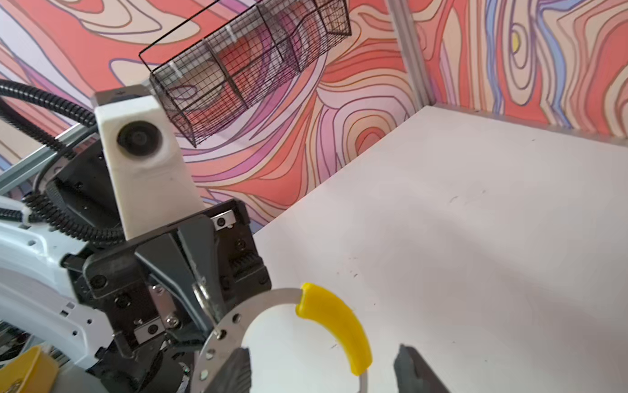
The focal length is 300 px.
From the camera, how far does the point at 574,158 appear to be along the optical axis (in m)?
0.45

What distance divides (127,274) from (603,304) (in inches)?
16.87

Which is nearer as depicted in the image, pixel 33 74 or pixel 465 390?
pixel 465 390

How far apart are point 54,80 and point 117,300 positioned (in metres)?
0.57

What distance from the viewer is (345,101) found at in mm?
766

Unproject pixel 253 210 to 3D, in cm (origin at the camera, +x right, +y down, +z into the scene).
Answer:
(-15.6, 3.3, 78.8)

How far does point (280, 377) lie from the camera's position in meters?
0.43

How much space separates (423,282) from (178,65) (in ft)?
1.87

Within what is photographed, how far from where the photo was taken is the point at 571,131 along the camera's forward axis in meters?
0.51

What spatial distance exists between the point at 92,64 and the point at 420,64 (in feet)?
2.37

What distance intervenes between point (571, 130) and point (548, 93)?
7.1 centimetres

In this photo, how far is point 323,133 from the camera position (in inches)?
30.57

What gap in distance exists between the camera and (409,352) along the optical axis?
8.9 centimetres

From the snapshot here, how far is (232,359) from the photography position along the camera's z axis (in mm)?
87

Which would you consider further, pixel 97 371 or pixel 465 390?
pixel 97 371

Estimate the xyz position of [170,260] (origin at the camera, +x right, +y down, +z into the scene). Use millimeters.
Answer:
(-77, 32, 165)

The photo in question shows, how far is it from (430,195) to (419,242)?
10.5 centimetres

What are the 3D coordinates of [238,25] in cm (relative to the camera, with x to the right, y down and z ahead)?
(-14.9, -31.8, 59.9)

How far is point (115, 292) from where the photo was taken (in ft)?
0.57

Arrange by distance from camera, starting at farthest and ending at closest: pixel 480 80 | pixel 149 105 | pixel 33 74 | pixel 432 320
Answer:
pixel 480 80 > pixel 33 74 > pixel 432 320 > pixel 149 105

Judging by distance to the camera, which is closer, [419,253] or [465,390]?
[465,390]

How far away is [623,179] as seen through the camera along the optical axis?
1.295 ft

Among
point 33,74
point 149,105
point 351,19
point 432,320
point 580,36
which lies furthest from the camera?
point 351,19
